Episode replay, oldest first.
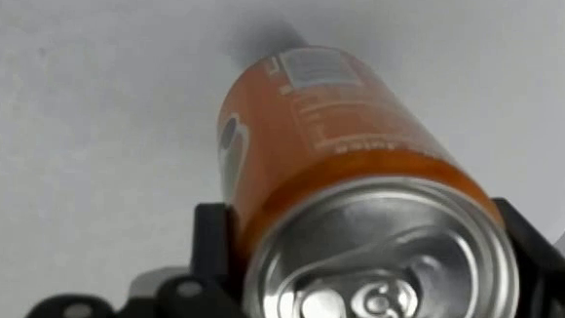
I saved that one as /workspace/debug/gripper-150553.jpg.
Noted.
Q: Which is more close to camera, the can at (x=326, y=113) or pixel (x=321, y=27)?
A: the can at (x=326, y=113)
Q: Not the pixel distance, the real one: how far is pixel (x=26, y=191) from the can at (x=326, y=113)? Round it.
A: 0.16 m
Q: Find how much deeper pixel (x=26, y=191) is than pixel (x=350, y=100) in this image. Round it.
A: 0.10 m
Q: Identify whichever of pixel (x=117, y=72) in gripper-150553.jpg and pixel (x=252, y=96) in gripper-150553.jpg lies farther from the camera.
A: pixel (x=117, y=72) in gripper-150553.jpg
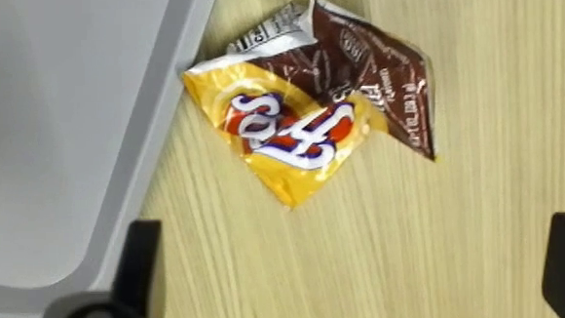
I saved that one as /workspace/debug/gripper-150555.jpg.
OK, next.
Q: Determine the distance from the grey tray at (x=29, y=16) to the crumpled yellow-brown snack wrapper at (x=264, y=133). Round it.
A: 0.13 m
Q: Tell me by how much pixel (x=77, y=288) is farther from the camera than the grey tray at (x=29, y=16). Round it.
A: 0.07 m
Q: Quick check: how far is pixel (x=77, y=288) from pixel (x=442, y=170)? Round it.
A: 0.24 m
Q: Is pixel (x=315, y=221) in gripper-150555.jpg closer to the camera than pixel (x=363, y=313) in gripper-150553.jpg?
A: no
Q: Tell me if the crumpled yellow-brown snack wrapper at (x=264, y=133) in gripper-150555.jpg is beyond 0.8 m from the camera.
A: no
